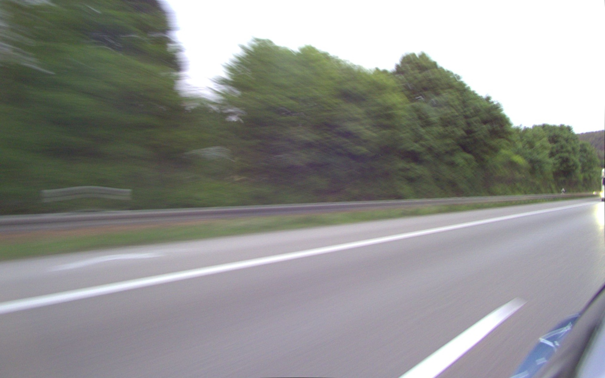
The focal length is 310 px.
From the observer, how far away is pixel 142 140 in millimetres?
12279

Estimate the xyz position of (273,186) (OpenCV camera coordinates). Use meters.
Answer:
(-1.23, 0.03, 15.56)

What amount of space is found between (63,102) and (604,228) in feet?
61.8

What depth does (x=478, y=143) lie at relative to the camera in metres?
30.4

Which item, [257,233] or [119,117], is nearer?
[257,233]

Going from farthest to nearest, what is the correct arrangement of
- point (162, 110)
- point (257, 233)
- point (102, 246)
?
point (162, 110)
point (257, 233)
point (102, 246)

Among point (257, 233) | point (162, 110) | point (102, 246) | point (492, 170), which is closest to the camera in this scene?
point (102, 246)

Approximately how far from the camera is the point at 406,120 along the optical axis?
22307 mm

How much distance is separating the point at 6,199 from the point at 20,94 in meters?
3.50

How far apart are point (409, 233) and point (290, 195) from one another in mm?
7679

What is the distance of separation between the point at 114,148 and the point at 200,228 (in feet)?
13.4

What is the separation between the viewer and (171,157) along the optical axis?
1393 centimetres

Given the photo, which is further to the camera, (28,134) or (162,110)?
(162,110)

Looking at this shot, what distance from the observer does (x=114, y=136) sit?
41.8 ft

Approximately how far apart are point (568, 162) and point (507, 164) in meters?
24.6

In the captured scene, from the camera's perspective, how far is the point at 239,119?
59.0ft

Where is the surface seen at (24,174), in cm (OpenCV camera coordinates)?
(-822, -30, 937)

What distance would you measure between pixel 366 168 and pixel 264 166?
354 inches

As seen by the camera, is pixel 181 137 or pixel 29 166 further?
pixel 181 137

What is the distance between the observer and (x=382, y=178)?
22.2m

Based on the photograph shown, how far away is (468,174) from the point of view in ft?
96.5

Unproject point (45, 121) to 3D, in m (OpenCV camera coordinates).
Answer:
(-8.01, -1.96, 9.92)

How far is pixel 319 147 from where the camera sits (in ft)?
63.2
